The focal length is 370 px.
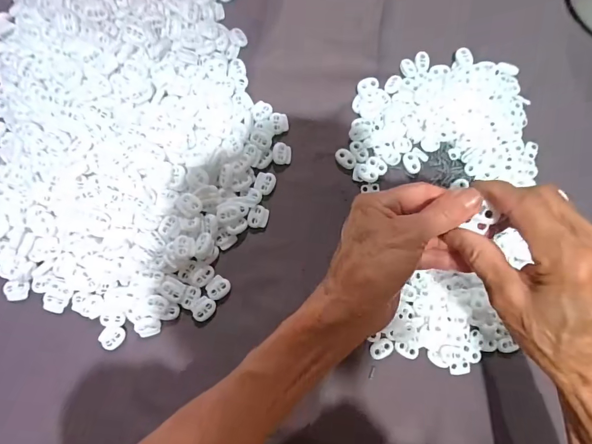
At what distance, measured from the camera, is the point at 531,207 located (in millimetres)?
205

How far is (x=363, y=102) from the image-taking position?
376mm

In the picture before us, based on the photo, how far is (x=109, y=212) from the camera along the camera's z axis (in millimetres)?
332

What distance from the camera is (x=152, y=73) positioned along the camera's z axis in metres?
0.354

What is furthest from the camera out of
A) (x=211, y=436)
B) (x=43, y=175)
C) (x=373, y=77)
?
(x=373, y=77)

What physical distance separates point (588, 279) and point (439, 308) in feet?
0.545

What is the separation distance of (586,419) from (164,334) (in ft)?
1.020

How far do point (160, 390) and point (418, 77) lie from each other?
389 mm

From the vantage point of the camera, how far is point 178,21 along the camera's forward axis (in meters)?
0.364

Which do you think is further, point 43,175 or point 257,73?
point 257,73

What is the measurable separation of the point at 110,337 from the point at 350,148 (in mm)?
284

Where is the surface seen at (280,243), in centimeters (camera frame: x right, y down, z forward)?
(-1.5, 2.1, 36.1)

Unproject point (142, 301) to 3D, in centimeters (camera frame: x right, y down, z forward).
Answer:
(-13.8, 7.2, 33.6)

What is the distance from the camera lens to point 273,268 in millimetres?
358

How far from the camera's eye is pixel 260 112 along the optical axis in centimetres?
37.1

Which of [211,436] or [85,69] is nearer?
[211,436]

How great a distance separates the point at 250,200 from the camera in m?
0.354

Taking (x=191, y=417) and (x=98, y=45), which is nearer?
(x=191, y=417)

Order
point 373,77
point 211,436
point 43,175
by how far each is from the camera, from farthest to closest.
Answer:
point 373,77, point 43,175, point 211,436

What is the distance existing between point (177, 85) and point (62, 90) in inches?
4.03

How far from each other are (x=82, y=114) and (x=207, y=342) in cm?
23.7

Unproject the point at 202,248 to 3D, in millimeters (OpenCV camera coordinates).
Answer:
(-84, 24, 336)

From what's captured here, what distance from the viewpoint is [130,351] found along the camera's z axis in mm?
338
